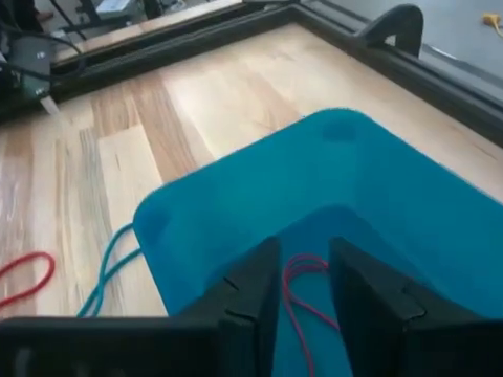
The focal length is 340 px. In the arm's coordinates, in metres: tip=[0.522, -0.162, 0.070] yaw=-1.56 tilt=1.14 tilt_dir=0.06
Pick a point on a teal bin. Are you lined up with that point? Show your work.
Teal bin: at (330, 179)
Spot straight below the gripper: (311, 343)
Gap right in the picture ≈ 0.019 m
Gap up in the picture ≈ 0.089 m
Picture right, in the arm's axes = (cos(yaw), sin(yaw)) = (cos(-1.56), sin(-1.56)) = (0.011, -1.000)
Picture up, in the arm's axes = (-sin(yaw), cos(yaw)) = (1.000, 0.011)
Move = gap right × picture right + gap up × picture up = 0.019 × (0.011, -1.000) + 0.089 × (1.000, 0.011) = (0.089, -0.018) m
Goal = tip + move = (0.522, -0.162) + (0.089, -0.018) = (0.611, -0.180) m
Distance to move = √(0.089² + (-0.018)²) = 0.091 m
Lined up (within 0.02 m)? 0.091 ≥ 0.02, so no
